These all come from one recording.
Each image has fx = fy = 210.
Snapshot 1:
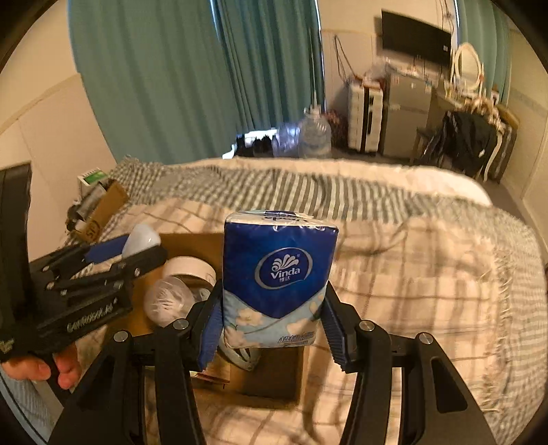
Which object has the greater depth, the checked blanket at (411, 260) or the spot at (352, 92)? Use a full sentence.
Between the checked blanket at (411, 260) and the spot at (352, 92), the greater distance from the camera belongs to the spot at (352, 92).
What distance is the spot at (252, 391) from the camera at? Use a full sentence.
From where the picture was taken, the spot at (252, 391) is about 205 mm away.
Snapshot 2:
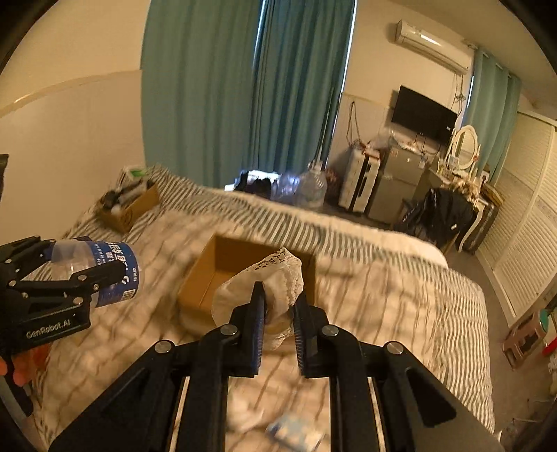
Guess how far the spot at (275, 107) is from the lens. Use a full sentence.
In camera coordinates, the spot at (275, 107) has a depth of 2083 mm.
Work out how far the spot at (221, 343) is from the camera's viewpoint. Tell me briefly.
The spot at (221, 343) sits 65 mm from the camera.
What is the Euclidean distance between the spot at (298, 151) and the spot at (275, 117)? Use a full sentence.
A straight line from the spot at (298, 151) to the spot at (275, 117) would be 480 mm long.
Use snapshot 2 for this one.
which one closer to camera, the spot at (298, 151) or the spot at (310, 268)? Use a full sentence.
Comparing how far the spot at (298, 151) and the spot at (310, 268) are from the camera, the nearer is the spot at (310, 268).
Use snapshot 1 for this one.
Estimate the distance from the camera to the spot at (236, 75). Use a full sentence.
The camera sees the spot at (236, 75) at a depth of 1707 mm.
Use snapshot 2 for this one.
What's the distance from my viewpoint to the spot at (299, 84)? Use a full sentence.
Along the camera's viewing axis, the spot at (299, 84) is 1887 mm out.
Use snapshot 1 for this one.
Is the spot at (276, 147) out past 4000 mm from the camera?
No.
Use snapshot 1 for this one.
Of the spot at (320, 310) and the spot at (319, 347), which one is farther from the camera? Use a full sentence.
Of the spot at (319, 347) and the spot at (320, 310), the camera is farther from the spot at (319, 347).
